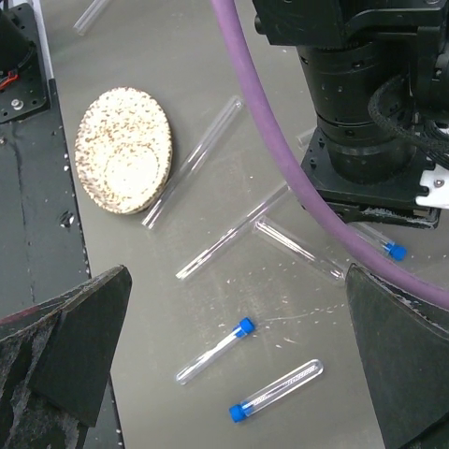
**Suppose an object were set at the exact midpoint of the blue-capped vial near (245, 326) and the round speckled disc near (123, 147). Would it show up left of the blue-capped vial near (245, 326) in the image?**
yes

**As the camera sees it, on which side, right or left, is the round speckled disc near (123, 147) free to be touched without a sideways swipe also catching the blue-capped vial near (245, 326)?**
left

